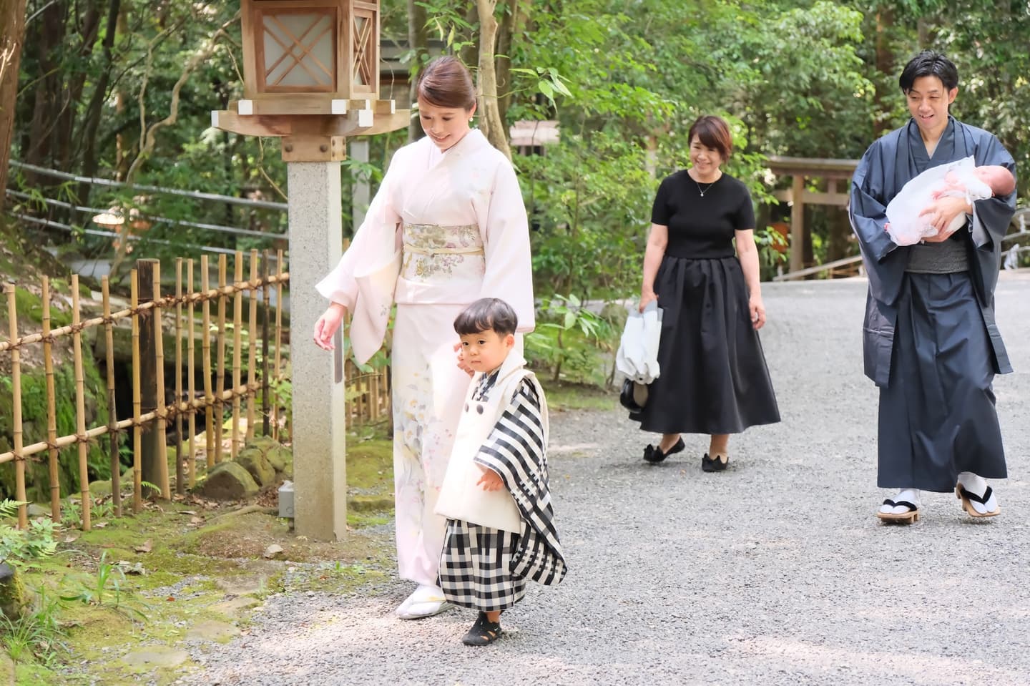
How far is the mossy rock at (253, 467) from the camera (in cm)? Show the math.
Endpoints: (242, 449), (274, 483)
Physical size ~ 22.4 cm
Size in the image = sqrt((274 - 242)**2 + (483 - 449)**2) = 47 px
Focal length ~ 2380 px
Depth = focal length * physical size / size in the image = 2380 * 22.4 / 47 = 1134.3 cm
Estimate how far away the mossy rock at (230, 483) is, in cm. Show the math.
Endpoints: (201, 488), (259, 488)
Physical size ~ 26.9 cm
Size in the image = 259 - 201 = 58 px
Depth = focal length * physical size / size in the image = 2380 * 26.9 / 58 = 1103.8 cm
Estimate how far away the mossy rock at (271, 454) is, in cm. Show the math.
Endpoints: (248, 440), (292, 476)
Physical size ~ 27.6 cm
Size in the image = sqrt((292 - 248)**2 + (476 - 440)**2) = 57 px
Depth = focal length * physical size / size in the image = 2380 * 27.6 / 57 = 1152.4 cm
